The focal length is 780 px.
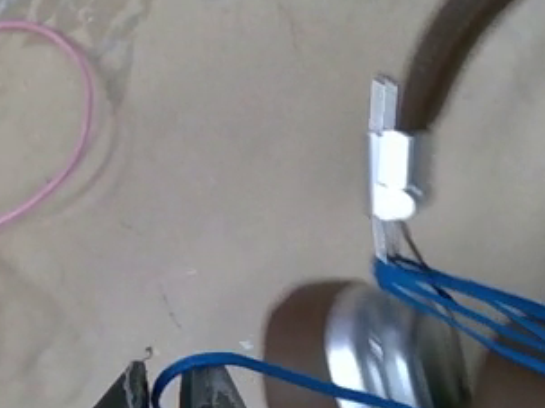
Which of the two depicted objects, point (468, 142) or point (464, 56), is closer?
point (464, 56)

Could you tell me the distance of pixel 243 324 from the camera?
0.367 meters

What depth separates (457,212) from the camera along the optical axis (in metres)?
0.353

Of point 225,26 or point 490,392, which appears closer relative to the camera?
point 490,392

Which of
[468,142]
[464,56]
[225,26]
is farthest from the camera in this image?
[225,26]

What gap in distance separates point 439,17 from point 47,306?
26.0cm

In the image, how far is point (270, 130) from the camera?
38.0cm

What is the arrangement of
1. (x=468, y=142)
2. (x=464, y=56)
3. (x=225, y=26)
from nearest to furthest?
(x=464, y=56) → (x=468, y=142) → (x=225, y=26)

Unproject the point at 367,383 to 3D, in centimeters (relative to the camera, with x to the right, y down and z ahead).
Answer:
(2.8, 5.4, 23.2)

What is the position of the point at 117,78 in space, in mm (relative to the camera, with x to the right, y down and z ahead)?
(-81, -65, 404)

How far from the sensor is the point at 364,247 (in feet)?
1.182

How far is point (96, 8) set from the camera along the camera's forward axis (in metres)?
0.413

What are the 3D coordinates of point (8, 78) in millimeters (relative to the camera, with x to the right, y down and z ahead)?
(-145, -69, 419)

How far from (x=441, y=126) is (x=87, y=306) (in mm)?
194

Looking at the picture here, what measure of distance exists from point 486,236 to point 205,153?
0.139 meters

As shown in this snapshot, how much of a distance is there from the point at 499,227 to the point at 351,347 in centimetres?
14.0

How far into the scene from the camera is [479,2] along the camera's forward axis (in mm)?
212

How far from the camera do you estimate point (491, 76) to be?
359mm

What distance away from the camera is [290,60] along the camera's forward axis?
1.257 ft

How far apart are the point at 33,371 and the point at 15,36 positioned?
0.599 ft

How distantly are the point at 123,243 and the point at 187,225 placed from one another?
0.036m

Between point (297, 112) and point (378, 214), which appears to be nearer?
point (378, 214)

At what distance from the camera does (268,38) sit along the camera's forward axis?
1.272 feet
